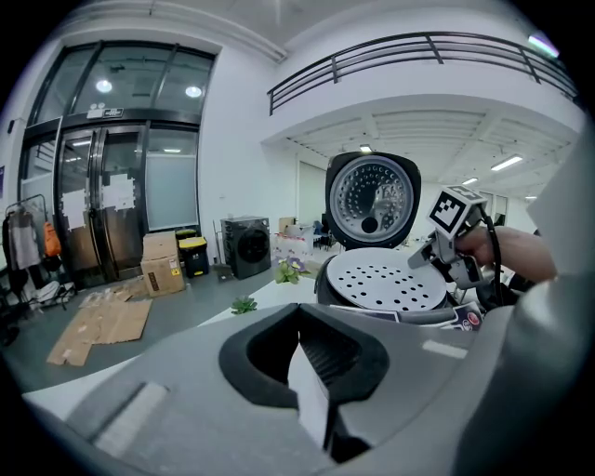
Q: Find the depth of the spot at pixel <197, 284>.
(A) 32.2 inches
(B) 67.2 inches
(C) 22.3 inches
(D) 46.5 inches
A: (B)
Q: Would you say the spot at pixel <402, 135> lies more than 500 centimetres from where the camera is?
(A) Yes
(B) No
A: (B)
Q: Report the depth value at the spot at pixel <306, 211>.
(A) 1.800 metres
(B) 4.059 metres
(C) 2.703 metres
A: (B)
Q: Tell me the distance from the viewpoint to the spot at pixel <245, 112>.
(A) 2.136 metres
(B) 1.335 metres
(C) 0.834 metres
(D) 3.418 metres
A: (A)
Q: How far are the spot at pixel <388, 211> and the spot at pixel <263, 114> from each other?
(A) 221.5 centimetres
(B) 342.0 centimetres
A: (B)
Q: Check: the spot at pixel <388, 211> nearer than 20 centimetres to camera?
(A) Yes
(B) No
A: (B)
